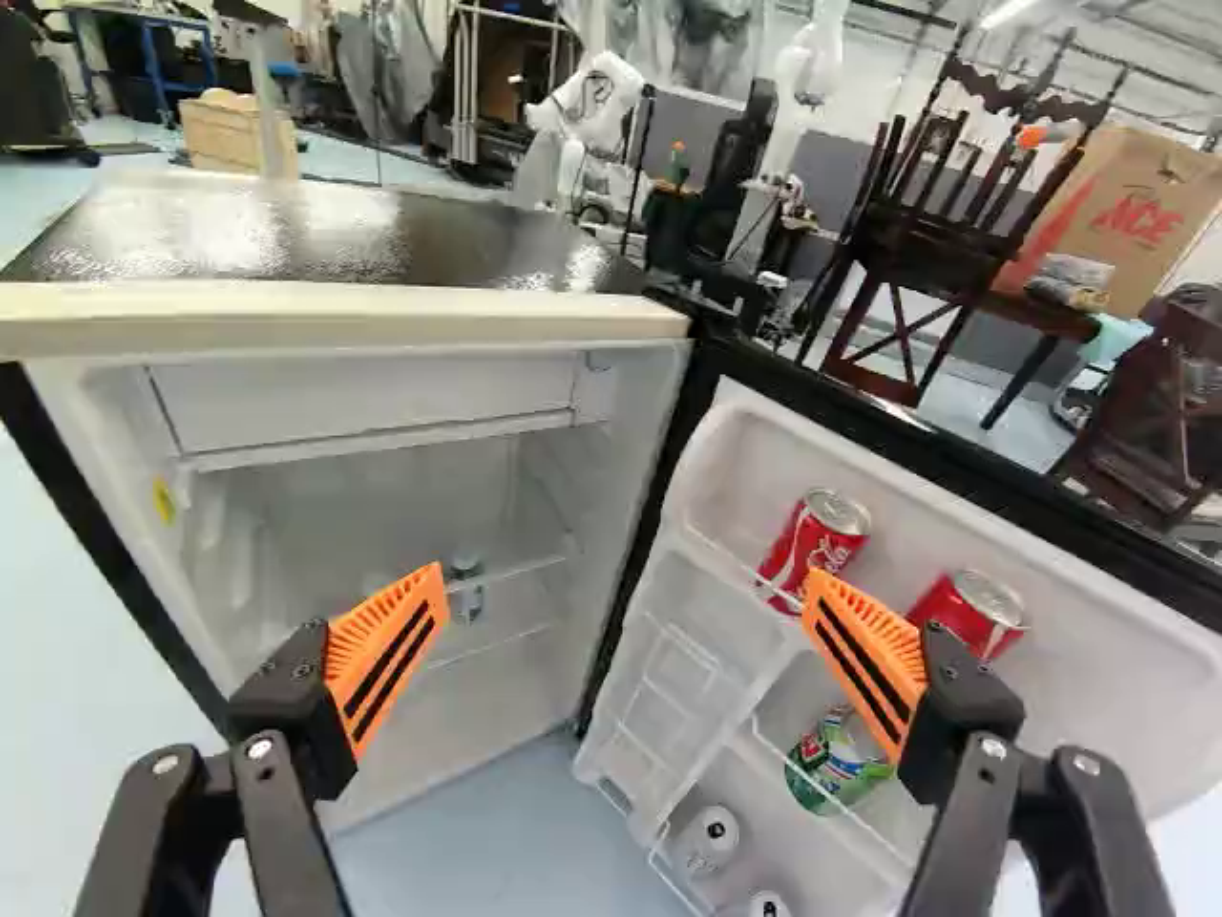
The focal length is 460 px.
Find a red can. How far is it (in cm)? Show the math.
Position in the image: (825, 530)
Edges: (790, 593), (846, 497)
Apparent size = sqrt((846 - 790)^2 + (593 - 497)^2) = 111 px
Physical size ≈ 8.9 cm
Depth = focal length * physical size / apparent size = 460 * 8.9 / 111 = 36.9 cm
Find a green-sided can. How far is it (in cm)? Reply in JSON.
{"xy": [837, 753], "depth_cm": 41.1}
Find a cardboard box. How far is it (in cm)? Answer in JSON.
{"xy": [1142, 191], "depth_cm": 166.7}
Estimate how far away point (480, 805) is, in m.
0.735
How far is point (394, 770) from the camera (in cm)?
64.9
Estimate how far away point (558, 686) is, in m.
0.779
